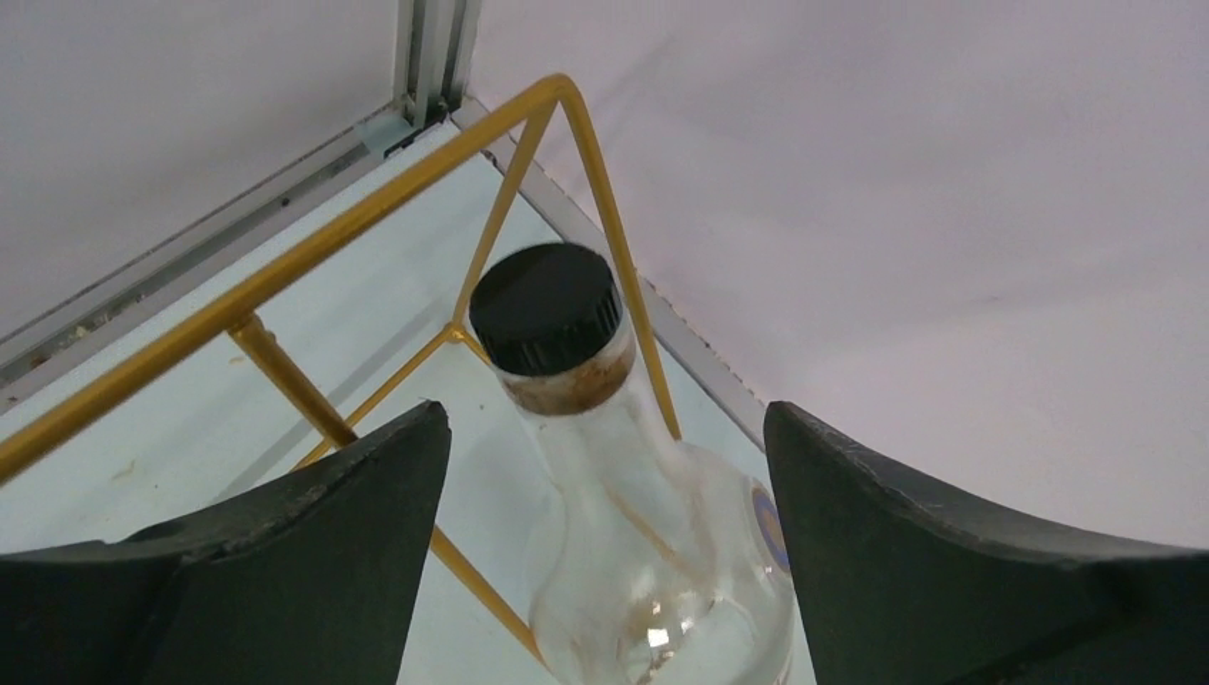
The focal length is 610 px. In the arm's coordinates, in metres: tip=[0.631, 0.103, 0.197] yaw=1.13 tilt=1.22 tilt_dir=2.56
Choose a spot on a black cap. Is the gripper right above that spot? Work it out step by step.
Black cap: pixel (543, 298)
Where the gripper would land: (598, 416)
Offset right in the picture ≈ -0.025 m
Offset up in the picture ≈ 0.013 m
Picture right, in the arm's axes = (cos(yaw), sin(yaw)) = (cos(1.13), sin(1.13)) = (0.427, 0.904)
Picture up, in the arm's axes = (-sin(yaw), cos(yaw)) = (-0.904, 0.427)
Move = offset right × picture right + offset up × picture up = -0.025 × (0.427, 0.904) + 0.013 × (-0.904, 0.427) = (-0.022, -0.017) m
Goal = tip + move = (0.631, 0.103) + (-0.022, -0.017) = (0.609, 0.086) m
Length of the move = √((-0.022)² + (-0.017)²) = 0.028 m
Lined up (within 0.02 m)? 0.028 ≥ 0.02, so no
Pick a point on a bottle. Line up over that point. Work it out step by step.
Bottle: pixel (660, 610)
Where the gripper would land: (598, 416)
Offset right in the picture ≈ 0.031 m
Offset up in the picture ≈ -0.049 m
Picture right, in the arm's axes = (cos(yaw), sin(yaw)) = (cos(1.13), sin(1.13)) = (0.427, 0.904)
Picture up, in the arm's axes = (-sin(yaw), cos(yaw)) = (-0.904, 0.427)
Move = offset right × picture right + offset up × picture up = 0.031 × (0.427, 0.904) + (-0.049) × (-0.904, 0.427) = (0.058, 0.007) m
Goal = tip + move = (0.631, 0.103) + (0.058, 0.007) = (0.689, 0.110) m
Length of the move = √(0.058² + 0.007²) = 0.058 m
Lined up before moving (within 0.02 m)? 0.058 ≥ 0.02, so no
